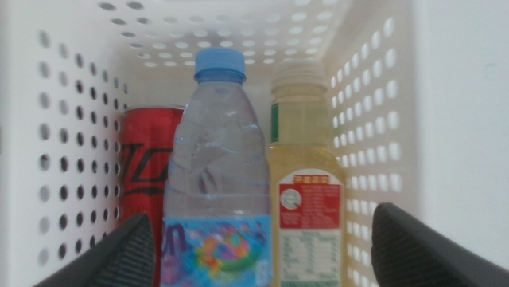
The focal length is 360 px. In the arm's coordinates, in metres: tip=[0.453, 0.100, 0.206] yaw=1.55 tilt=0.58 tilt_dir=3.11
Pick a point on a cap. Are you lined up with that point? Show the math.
Cap: at (303, 71)
Going straight down, the gripper lands at: (265, 225)
Offset right in the picture ≈ 0.034 m
Offset up in the picture ≈ 0.105 m
Picture right, in the arm's axes = (cos(yaw), sin(yaw)) = (cos(1.55), sin(1.55)) = (0.021, 1.000)
Picture up, in the arm's axes = (-sin(yaw), cos(yaw)) = (-1.000, 0.021)
Move = offset right · picture right + offset up · picture up = 0.034 · (0.021, 1.000) + 0.105 · (-1.000, 0.021) = (-0.104, 0.036) m
Goal = tip + move = (0.453, 0.100) + (-0.104, 0.036) = (0.349, 0.136) m
Length of the move = √((-0.104)² + 0.036²) = 0.110 m
Lined up (within 0.02 m)? 0.110 ≥ 0.02, so no
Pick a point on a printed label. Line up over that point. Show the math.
Printed label: at (216, 249)
Going straight down, the gripper lands at: (265, 225)
Offset right in the picture ≈ -0.026 m
Offset up in the picture ≈ -0.012 m
Picture right, in the arm's axes = (cos(yaw), sin(yaw)) = (cos(1.55), sin(1.55)) = (0.021, 1.000)
Picture up, in the arm's axes = (-sin(yaw), cos(yaw)) = (-1.000, 0.021)
Move = offset right · picture right + offset up · picture up = -0.026 · (0.021, 1.000) + (-0.012) · (-1.000, 0.021) = (0.011, -0.026) m
Goal = tip + move = (0.453, 0.100) + (0.011, -0.026) = (0.464, 0.074) m
Length of the move = √(0.011² + (-0.026)²) = 0.028 m
Lined up before moving (within 0.02 m)? 0.028 ≥ 0.02, so no
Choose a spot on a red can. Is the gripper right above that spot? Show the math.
Red can: at (151, 122)
Going straight down, the gripper lands at: (265, 225)
Offset right in the picture ≈ -0.077 m
Offset up in the picture ≈ 0.073 m
Picture right, in the arm's axes = (cos(yaw), sin(yaw)) = (cos(1.55), sin(1.55)) = (0.021, 1.000)
Picture up, in the arm's axes = (-sin(yaw), cos(yaw)) = (-1.000, 0.021)
Move = offset right · picture right + offset up · picture up = -0.077 · (0.021, 1.000) + 0.073 · (-1.000, 0.021) = (-0.075, -0.075) m
Goal = tip + move = (0.453, 0.100) + (-0.075, -0.075) = (0.378, 0.025) m
Length of the move = √((-0.075)² + (-0.075)²) = 0.106 m
Lined up (within 0.02 m)? 0.106 ≥ 0.02, so no
